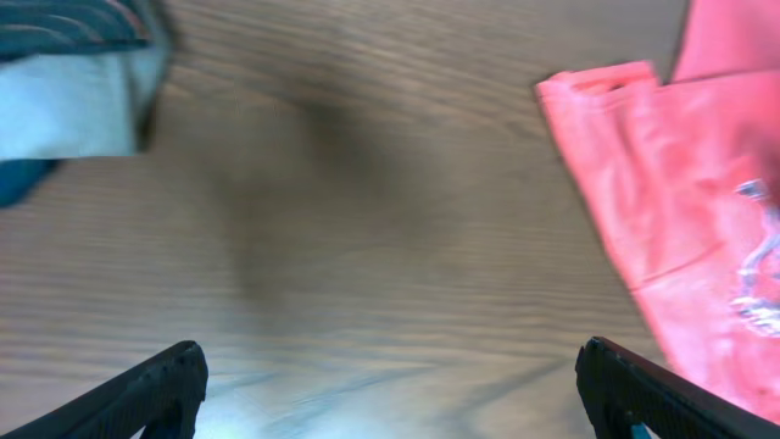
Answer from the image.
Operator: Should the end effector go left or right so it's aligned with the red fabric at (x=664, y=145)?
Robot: For the red fabric at (x=664, y=145), it's right.
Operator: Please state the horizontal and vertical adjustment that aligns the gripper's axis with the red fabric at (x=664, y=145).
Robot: Move the gripper 10.3 inches right and 1.2 inches down.
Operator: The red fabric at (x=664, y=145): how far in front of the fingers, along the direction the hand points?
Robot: Roughly 11.9 inches ahead of the tips.
